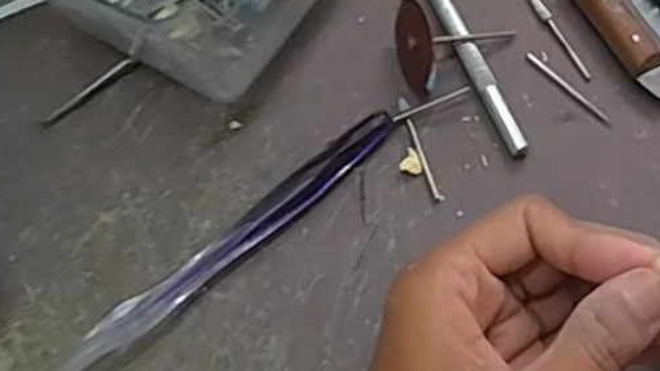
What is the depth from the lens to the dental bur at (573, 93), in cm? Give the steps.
Edges: (525, 53), (611, 124)
True span across the view ≈ 4.4 cm
Span in the image = sqrt((611 - 525)^2 + (124 - 53)^2) = 112 px
Focal length ≈ 740 px
Depth = focal length * true span / span in the image = 740 * 4.4 / 112 = 29.1 cm
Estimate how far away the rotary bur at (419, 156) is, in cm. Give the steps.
Edges: (399, 98), (439, 203)
True span across the view ≈ 4.3 cm
Span in the image = sqrt((439 - 399)^2 + (203 - 98)^2) = 112 px
Depth = focal length * true span / span in the image = 740 * 4.3 / 112 = 28.4 cm
